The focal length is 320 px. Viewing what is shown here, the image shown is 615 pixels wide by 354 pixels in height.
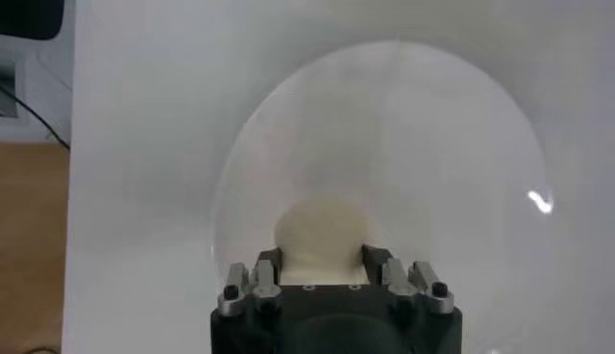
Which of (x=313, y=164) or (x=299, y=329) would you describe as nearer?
(x=299, y=329)

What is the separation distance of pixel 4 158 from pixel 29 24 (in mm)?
407

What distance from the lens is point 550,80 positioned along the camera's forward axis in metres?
0.313

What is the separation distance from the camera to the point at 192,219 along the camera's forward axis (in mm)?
257

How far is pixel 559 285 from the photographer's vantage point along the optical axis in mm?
331

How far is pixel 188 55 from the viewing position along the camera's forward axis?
0.250 m

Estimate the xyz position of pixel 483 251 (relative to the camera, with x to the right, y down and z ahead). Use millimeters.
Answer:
(168, 66, 305)

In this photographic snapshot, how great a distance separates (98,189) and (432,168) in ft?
0.922

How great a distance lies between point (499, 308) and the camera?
314 mm

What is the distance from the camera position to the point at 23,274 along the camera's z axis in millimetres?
880

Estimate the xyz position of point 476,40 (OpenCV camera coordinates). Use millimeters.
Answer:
(157, -134, 296)

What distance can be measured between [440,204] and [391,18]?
0.173 metres

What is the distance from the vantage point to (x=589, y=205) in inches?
13.04

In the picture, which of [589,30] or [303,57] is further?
[589,30]

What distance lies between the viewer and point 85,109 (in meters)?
0.239

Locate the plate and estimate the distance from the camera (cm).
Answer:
[442,144], 28.8 cm

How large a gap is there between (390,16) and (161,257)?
283 millimetres

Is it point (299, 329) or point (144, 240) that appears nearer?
point (299, 329)

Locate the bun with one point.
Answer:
(320, 236)
